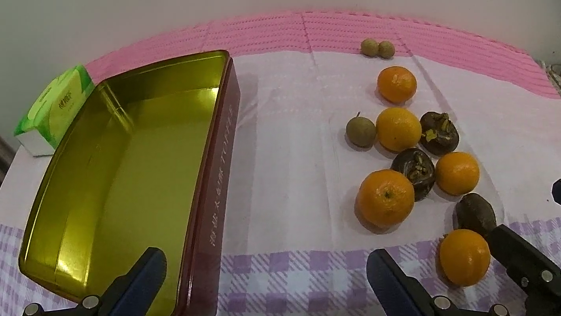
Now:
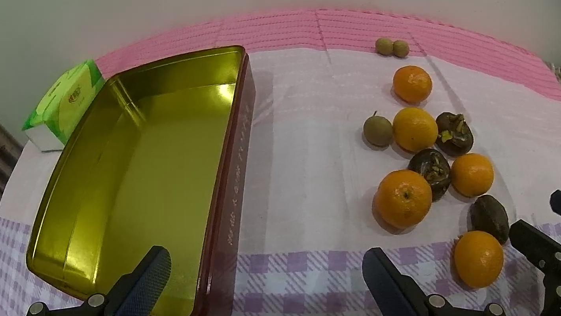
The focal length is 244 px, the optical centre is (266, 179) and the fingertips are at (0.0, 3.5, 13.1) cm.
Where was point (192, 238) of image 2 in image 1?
[179, 239]
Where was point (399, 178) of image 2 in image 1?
[380, 177]
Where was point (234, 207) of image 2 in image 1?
[217, 208]
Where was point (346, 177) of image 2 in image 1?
[328, 177]
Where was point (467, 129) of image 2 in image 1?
[452, 128]
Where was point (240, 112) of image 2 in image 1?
[222, 115]
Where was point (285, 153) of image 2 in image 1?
[268, 155]
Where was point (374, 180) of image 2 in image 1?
[356, 181]
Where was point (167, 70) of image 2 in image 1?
[155, 75]
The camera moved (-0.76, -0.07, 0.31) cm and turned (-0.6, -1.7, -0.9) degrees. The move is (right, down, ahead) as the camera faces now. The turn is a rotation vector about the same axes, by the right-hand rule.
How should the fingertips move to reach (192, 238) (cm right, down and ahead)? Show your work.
Match in image 1: (179, 239)
Lens distortion: small
Without the rotation = (179, 239) rotated by (0.6, 1.7, 0.9) degrees = (186, 234)
Disparity in x = 186 - 192 = -6 px, too small to triangulate
Depth by eye: about 17.2 cm
Right of the camera: about -5.5 cm
Down from the camera: about 4.4 cm
From the fingertips = (right, down, depth) - fingertips = (-5.5, 4.4, 17.2) - (0.0, 3.5, 13.1) = (-5.5, 0.9, 4.1) cm
Would closing now pinch that exact spot? no
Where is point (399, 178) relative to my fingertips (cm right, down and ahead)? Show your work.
Match in image 1: (380, 177)
Lens distortion: too large to triangulate
Depth by eye: about 14.1 cm
Right of the camera: about 8.6 cm
Down from the camera: about 0.0 cm
From the fingertips = (right, down, depth) - fingertips = (8.6, 0.0, 14.1) - (0.0, 3.5, 13.1) = (8.6, -3.5, 1.0) cm
Would closing now pinch that exact spot? no
